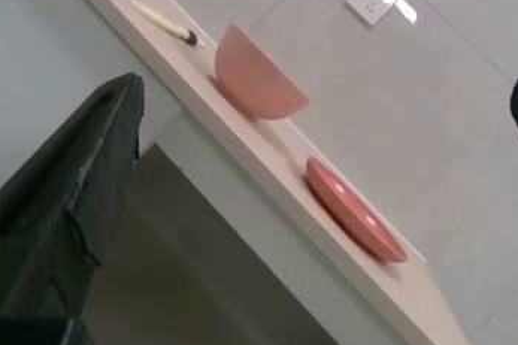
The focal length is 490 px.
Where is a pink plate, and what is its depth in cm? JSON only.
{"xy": [351, 214], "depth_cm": 52.9}
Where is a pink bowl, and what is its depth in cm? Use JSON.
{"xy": [259, 88], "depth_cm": 59.2}
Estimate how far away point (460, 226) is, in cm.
101.1
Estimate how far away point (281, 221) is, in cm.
48.2
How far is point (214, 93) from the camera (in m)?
0.579
